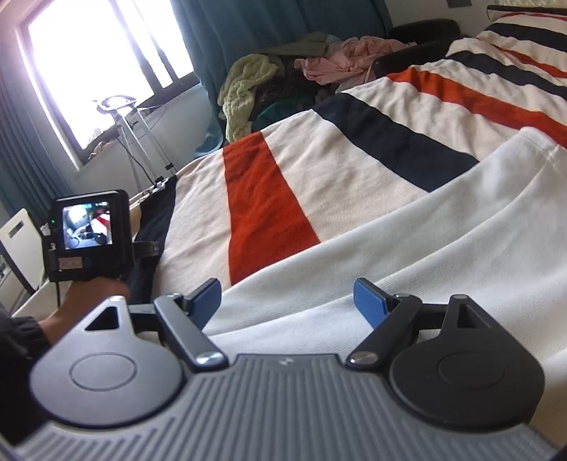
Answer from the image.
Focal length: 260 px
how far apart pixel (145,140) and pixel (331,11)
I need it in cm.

148.0

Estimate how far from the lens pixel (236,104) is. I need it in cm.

118.3

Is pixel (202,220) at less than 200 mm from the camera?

no

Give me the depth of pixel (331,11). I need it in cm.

134.2

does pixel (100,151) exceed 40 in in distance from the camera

yes

